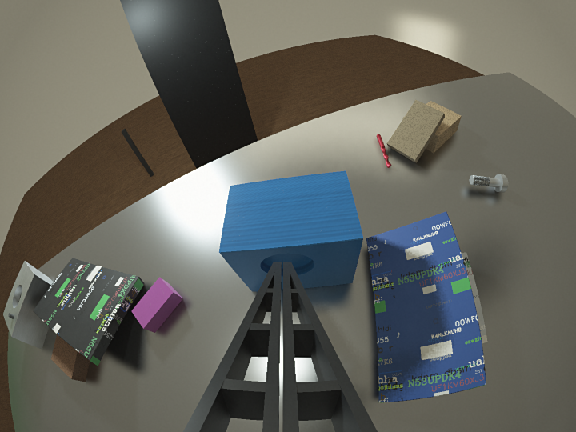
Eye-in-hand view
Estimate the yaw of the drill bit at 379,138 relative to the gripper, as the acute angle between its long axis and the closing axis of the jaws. 86°
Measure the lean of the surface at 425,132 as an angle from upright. 54°
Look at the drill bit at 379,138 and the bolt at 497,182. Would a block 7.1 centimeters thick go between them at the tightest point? yes
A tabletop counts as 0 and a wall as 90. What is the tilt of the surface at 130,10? 90°
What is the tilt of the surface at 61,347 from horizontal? 0°
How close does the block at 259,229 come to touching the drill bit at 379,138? 10.5 centimeters
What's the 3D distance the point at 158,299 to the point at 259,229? 13.1 centimeters
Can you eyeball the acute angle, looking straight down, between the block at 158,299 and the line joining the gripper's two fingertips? 55°
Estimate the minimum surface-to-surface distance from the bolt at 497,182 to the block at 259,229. 17.4 centimeters
